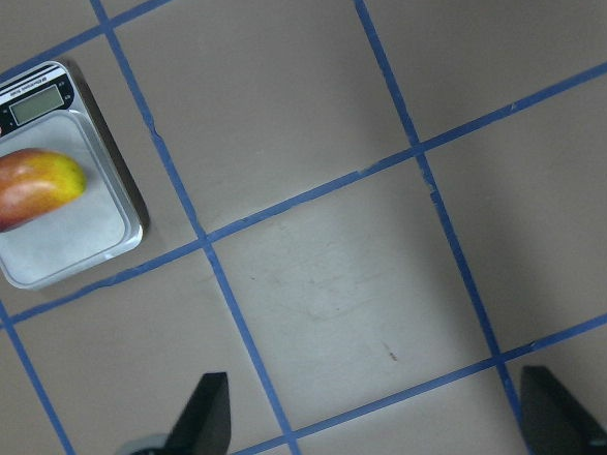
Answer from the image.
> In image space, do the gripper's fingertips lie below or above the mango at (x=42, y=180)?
below
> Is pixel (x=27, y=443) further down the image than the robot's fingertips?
yes
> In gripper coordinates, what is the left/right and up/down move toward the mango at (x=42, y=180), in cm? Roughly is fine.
left 27 centimeters, then up 5 centimeters
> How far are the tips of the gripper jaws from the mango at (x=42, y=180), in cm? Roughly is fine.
38 centimeters
